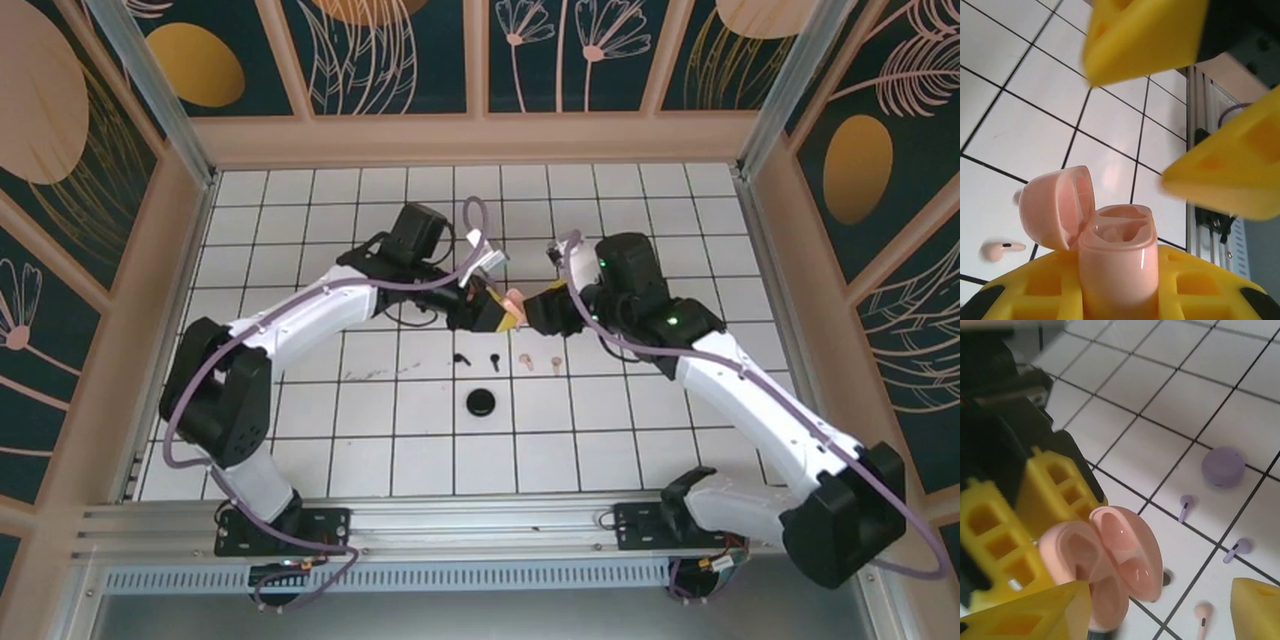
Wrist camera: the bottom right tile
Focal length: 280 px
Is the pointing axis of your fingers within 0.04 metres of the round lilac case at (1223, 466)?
no
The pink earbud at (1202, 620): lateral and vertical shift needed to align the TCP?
right 0.044 metres and down 0.158 metres
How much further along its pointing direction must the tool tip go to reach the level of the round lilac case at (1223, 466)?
0.227 metres
